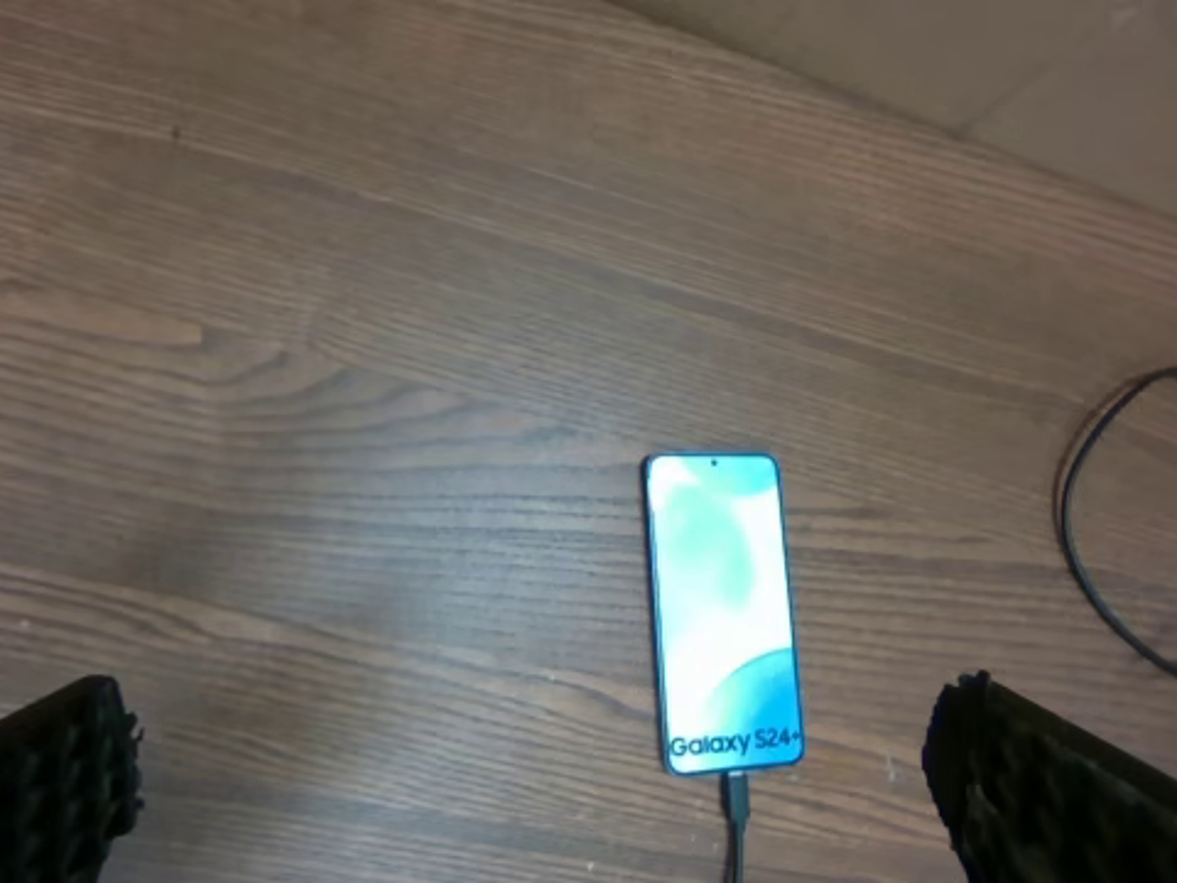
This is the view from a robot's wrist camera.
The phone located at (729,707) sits 39.4 cm from the camera.
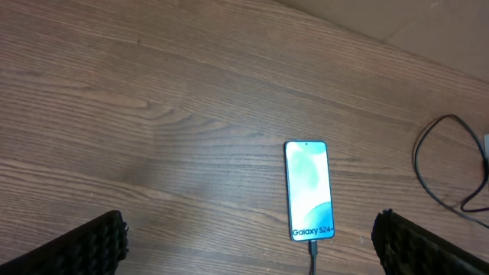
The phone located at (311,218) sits 39.5 cm from the camera.
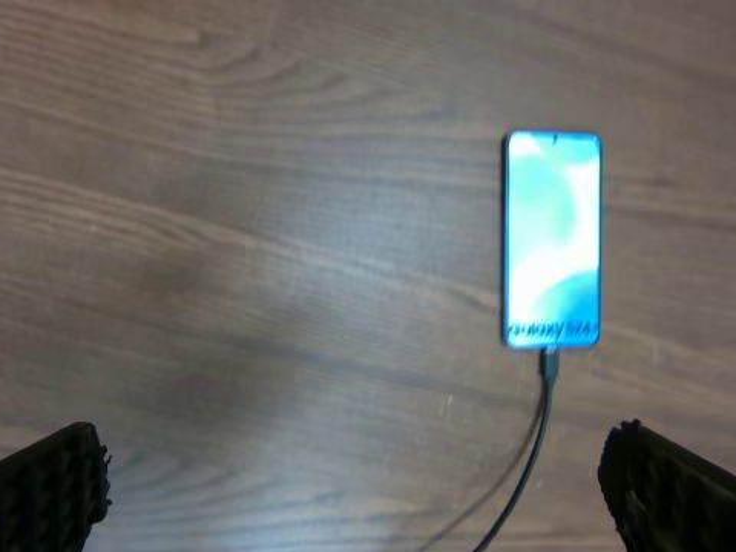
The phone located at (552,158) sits 36.4 cm from the camera.
